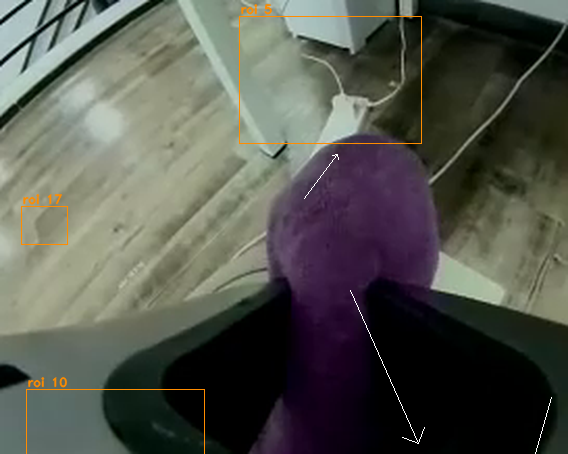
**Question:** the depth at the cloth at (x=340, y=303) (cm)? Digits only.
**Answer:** 10.3

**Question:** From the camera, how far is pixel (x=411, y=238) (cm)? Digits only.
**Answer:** 11.2

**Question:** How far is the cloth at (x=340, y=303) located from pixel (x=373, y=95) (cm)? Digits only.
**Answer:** 79.3

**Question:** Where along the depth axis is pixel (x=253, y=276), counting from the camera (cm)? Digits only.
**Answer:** 21.1

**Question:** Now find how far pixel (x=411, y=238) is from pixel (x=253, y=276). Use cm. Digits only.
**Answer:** 12.2

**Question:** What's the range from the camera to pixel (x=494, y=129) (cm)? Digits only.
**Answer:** 60.9

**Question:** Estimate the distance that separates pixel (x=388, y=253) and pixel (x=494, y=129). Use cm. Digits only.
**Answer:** 70.8

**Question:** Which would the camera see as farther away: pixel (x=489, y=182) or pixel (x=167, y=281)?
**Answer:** pixel (x=167, y=281)

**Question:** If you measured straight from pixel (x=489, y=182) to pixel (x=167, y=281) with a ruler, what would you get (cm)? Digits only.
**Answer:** 72.8

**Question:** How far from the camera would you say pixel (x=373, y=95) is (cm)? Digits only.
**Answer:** 76.7

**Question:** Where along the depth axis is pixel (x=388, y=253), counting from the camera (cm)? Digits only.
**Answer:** 10.8

